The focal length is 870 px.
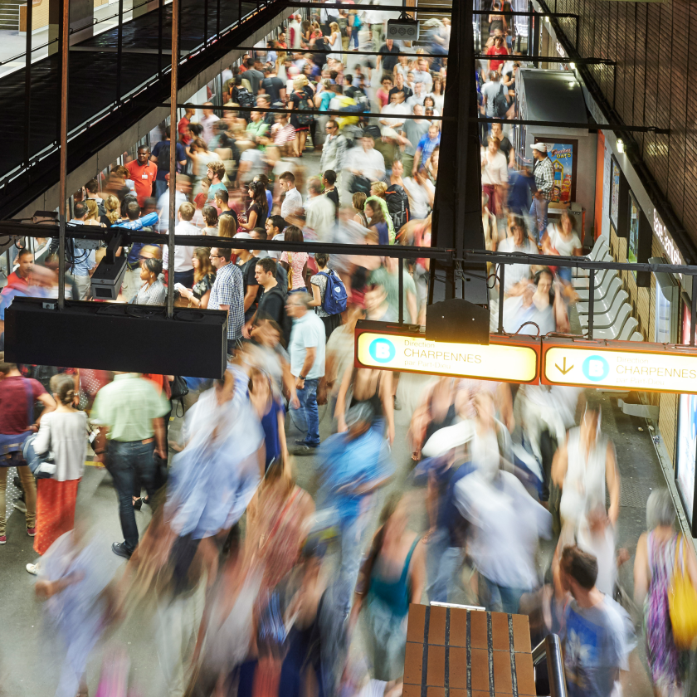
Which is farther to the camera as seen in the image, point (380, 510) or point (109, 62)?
point (109, 62)

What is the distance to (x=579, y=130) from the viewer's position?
1382 cm

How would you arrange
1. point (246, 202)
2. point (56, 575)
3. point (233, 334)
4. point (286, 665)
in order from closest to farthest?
point (286, 665)
point (56, 575)
point (233, 334)
point (246, 202)

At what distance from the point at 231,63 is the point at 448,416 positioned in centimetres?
951

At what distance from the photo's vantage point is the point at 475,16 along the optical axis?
73.9 ft

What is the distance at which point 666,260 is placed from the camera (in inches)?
319

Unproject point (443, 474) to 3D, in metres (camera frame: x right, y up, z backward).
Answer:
(0.75, -0.99, -6.85)

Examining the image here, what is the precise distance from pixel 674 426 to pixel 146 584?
481 centimetres

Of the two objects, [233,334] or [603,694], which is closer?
[603,694]

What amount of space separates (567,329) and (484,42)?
16.7 meters

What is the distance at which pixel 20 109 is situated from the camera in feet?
30.9

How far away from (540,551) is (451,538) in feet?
2.06

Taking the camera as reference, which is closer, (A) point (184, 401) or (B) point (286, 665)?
(B) point (286, 665)

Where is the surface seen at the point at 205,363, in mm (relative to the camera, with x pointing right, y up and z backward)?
(-690, -74, -4180)

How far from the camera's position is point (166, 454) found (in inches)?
284

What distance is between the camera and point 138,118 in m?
9.70

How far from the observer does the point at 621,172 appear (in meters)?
10.8

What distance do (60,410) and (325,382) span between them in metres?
2.68

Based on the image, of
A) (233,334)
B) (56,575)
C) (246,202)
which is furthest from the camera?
(246,202)

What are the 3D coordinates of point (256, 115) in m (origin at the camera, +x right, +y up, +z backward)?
(-1.41, 3.57, -13.30)

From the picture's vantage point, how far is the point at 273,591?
587 cm

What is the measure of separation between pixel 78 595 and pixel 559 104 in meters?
11.1

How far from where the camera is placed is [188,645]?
5766mm
